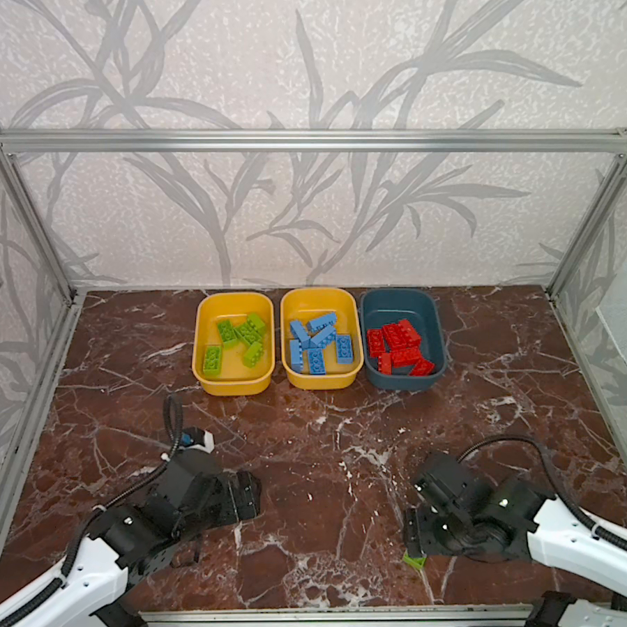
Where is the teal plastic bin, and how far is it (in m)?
(427, 321), 1.137 m
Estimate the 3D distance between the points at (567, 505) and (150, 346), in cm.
85.3
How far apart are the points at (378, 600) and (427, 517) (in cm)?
17.5
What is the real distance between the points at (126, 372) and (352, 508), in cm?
54.1
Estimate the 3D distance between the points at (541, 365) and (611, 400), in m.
0.159
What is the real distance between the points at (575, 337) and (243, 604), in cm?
93.8
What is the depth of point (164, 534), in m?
0.609
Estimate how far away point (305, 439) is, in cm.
98.2
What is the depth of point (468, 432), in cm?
99.7
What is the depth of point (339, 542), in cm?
85.8
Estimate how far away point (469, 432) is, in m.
0.997
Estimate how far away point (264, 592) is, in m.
0.810
